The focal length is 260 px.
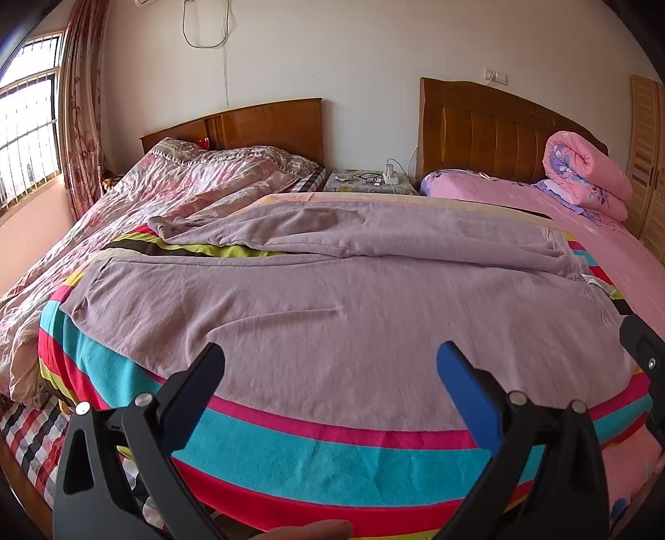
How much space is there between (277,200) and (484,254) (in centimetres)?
45.9

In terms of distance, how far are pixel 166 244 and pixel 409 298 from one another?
1.454ft

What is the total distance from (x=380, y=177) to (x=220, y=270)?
1275 millimetres

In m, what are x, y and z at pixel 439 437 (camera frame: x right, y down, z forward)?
(0.089, 0.136, 0.167)

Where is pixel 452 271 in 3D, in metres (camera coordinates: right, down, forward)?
(0.168, -0.003, 0.330)

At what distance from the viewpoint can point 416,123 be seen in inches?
52.97

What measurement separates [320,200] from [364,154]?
3.757 ft

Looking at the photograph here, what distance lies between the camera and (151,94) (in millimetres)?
1261

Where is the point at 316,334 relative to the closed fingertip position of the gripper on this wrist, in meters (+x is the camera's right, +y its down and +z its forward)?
(-0.015, 0.028, 0.132)

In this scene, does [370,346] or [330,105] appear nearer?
[370,346]

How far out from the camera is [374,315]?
0.280 m

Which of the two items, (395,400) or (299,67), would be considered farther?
(299,67)

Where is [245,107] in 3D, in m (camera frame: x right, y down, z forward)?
(-0.562, -1.082, 1.345)

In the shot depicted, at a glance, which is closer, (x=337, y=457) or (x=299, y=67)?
(x=337, y=457)

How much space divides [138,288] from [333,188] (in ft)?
3.720

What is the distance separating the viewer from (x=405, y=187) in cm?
127.7

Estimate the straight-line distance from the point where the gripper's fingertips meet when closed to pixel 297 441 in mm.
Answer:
114

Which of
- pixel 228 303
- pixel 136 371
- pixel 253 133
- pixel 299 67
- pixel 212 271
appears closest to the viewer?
pixel 136 371

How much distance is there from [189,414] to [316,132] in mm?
1647

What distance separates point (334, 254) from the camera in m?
0.363

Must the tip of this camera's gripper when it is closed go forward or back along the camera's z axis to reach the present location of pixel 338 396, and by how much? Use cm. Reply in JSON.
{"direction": "forward", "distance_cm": 7.4}

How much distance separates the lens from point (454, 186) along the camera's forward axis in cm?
102.3

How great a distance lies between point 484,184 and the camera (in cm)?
107.8

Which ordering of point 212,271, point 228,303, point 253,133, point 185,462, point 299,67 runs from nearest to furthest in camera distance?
1. point 185,462
2. point 228,303
3. point 212,271
4. point 299,67
5. point 253,133

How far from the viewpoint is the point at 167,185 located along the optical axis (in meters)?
1.250

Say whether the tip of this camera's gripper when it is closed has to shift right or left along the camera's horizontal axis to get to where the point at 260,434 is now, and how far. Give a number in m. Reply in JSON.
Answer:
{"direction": "left", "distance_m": 0.060}

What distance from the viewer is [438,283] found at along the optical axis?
1.031 ft
